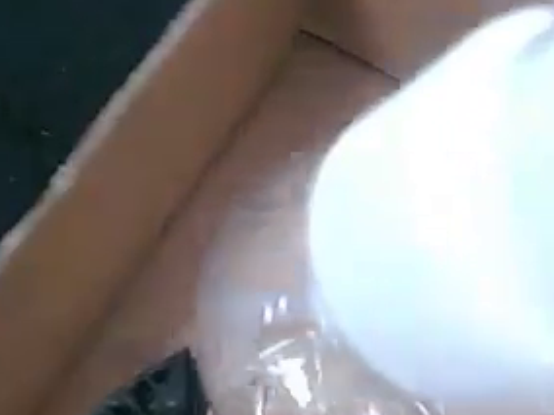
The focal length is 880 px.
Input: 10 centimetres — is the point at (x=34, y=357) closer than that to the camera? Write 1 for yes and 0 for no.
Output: 0
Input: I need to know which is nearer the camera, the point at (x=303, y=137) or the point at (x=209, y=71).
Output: The point at (x=209, y=71).
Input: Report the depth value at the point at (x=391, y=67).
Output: Around 20.0 centimetres.
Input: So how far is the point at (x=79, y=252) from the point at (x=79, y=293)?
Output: Around 1.3 centimetres.
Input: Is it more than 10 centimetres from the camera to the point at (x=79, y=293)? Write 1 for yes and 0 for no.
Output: 1
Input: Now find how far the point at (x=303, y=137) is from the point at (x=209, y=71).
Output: Around 3.8 centimetres.
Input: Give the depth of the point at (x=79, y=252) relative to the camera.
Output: Around 15.4 centimetres.
